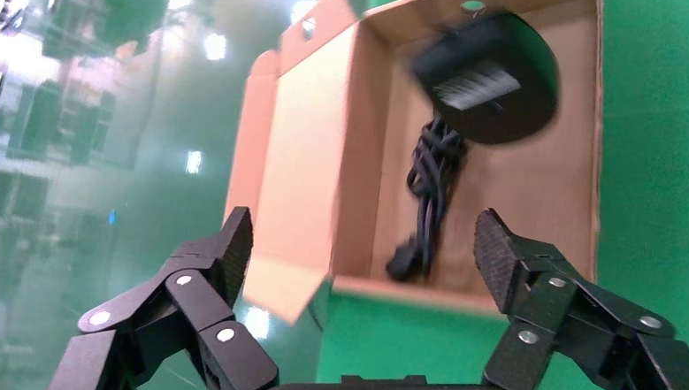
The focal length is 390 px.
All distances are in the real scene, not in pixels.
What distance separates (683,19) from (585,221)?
5.08 inches

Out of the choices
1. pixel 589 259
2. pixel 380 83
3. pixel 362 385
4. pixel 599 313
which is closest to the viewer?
pixel 362 385

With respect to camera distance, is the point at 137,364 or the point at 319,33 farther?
the point at 319,33

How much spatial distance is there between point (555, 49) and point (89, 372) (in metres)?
0.297

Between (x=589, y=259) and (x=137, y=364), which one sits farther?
(x=589, y=259)

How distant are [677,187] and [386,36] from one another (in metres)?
0.225

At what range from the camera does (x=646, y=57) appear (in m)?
0.234

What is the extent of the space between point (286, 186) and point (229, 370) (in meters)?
0.288

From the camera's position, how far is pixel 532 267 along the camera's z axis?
0.119 m

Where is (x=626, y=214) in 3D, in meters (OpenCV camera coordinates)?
(0.165, 0.011, 0.225)

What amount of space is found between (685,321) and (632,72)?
0.146 metres

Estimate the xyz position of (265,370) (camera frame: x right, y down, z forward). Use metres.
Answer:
(-0.016, 0.036, 0.078)

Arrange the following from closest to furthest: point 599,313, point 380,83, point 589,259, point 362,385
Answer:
point 362,385
point 599,313
point 589,259
point 380,83

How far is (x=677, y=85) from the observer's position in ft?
0.731

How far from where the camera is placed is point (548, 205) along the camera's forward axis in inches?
9.70

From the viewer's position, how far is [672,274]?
208 millimetres

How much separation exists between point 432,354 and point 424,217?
0.099 meters

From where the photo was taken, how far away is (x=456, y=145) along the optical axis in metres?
0.274

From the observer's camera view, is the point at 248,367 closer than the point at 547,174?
Yes

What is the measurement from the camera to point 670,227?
213 millimetres

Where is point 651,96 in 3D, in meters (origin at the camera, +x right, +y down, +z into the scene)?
(0.181, -0.058, 0.229)

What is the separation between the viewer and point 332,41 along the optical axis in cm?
33.8

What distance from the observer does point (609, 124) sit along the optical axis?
23.8 centimetres
